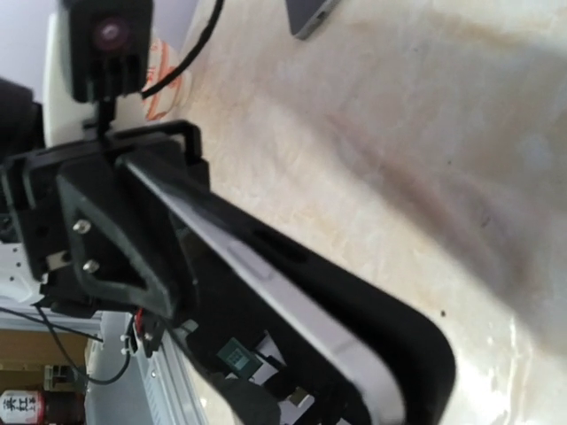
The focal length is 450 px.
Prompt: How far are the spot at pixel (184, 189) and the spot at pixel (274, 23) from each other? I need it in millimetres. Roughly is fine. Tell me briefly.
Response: ~298 millimetres

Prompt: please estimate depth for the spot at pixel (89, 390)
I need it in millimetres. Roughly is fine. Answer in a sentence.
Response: I'd estimate 900 millimetres.

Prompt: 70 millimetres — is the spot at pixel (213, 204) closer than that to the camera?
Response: Nope.

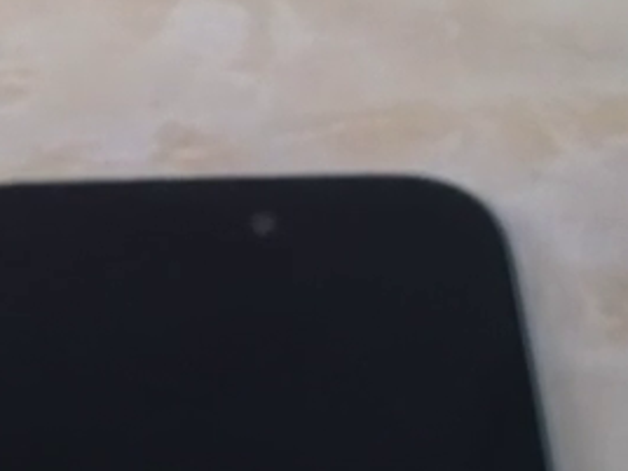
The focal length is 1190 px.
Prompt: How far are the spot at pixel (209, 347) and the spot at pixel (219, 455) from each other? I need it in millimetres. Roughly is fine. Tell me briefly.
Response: ~13 millimetres

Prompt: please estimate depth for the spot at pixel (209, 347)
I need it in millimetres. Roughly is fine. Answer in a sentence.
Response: I'd estimate 125 millimetres.

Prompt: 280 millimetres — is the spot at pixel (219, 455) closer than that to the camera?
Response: Yep.

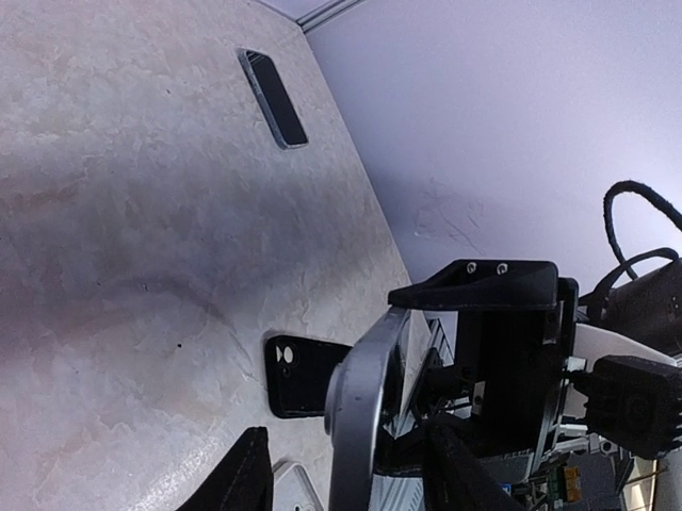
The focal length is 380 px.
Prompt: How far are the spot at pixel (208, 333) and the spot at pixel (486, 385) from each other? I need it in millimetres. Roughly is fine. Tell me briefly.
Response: ~199 millimetres

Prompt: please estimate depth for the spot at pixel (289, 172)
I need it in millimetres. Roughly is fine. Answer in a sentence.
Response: I'd estimate 460 millimetres.

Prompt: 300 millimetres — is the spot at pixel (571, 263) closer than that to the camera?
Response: Nope.

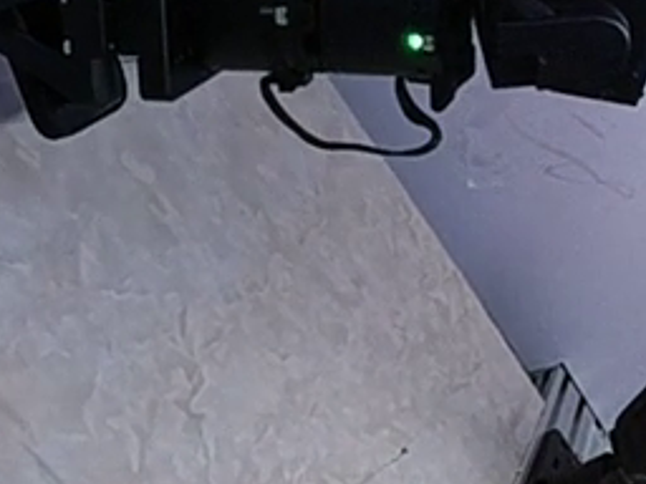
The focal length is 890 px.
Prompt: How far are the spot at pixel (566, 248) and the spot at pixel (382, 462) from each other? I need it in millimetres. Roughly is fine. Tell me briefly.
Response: ~363 millimetres

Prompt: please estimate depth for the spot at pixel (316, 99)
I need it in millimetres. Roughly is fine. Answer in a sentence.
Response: I'd estimate 731 millimetres.

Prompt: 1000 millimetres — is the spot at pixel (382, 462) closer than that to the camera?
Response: Yep.

